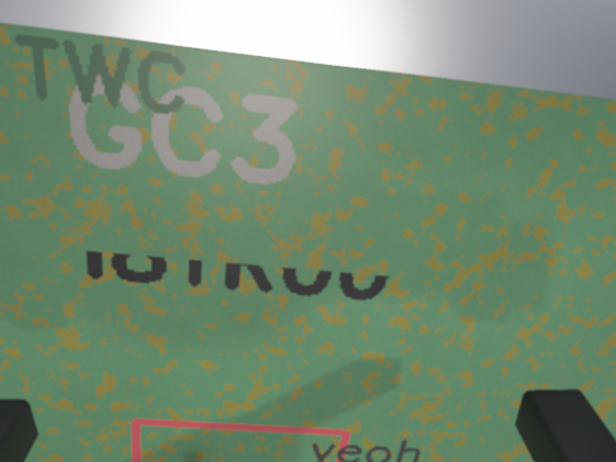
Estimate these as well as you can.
The depth of the point at 190,279 is 0.123 m.
From the lens, the point at 53,426 is about 0.142 m away.
In this image, the depth of the point at 483,184 is roughly 0.116 m.
The distance between the lens and the point at 230,165 is 0.110 m.
